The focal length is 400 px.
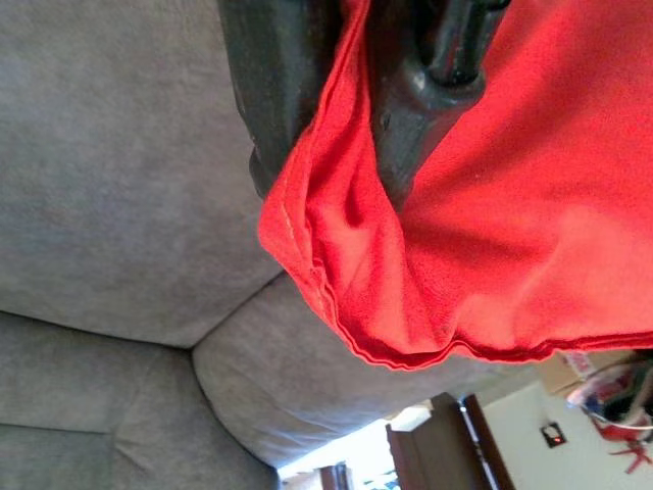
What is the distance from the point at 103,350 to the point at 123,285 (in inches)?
5.31

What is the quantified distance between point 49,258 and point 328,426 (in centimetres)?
42.5

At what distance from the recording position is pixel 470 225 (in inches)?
4.20

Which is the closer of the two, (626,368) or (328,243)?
(328,243)

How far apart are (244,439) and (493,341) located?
61.4cm

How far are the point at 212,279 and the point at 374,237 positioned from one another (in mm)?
459

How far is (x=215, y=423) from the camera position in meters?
0.606

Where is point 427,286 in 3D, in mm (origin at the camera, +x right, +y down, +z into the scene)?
(23, 10, 96)

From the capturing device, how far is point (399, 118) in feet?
0.193

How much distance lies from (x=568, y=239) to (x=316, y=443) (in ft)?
2.095

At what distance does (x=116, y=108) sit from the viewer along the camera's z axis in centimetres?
32.5

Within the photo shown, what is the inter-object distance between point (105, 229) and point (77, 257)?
0.059 m

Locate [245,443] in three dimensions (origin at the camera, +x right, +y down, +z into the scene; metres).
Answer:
(-0.132, 0.313, 0.629)

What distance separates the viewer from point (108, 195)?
38.0cm

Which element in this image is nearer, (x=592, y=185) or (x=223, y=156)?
(x=592, y=185)

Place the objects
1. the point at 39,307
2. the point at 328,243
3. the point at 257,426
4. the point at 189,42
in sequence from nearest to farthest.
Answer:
1. the point at 328,243
2. the point at 189,42
3. the point at 39,307
4. the point at 257,426

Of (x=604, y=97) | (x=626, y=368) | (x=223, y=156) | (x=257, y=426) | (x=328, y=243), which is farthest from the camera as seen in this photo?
(x=626, y=368)

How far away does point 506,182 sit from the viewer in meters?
0.107

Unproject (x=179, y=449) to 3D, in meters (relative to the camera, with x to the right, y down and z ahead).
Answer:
(-0.209, 0.286, 0.556)

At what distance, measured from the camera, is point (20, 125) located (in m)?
0.320

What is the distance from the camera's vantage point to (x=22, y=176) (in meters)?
0.352

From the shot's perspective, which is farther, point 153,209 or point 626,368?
point 626,368

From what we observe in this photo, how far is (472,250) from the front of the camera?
104 mm
